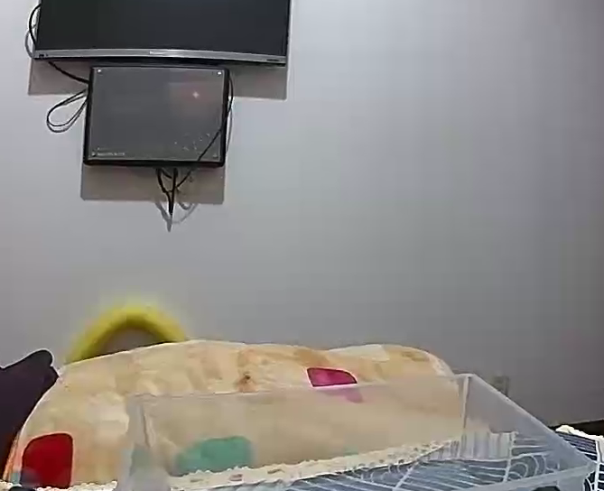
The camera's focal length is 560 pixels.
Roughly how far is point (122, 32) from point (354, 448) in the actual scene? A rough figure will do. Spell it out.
One hundred forty-one centimetres.
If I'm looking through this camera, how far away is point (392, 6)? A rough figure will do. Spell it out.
One hundred seventy-one centimetres.
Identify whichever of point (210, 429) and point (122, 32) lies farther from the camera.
Point (122, 32).
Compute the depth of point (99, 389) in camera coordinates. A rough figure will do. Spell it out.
Seventy-six centimetres.
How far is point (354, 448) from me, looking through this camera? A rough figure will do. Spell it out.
Thirty-nine centimetres.
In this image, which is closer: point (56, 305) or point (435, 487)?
Point (435, 487).
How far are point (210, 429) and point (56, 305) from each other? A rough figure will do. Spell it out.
One hundred thirty-two centimetres.
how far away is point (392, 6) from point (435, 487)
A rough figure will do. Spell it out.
One hundred sixty-seven centimetres.
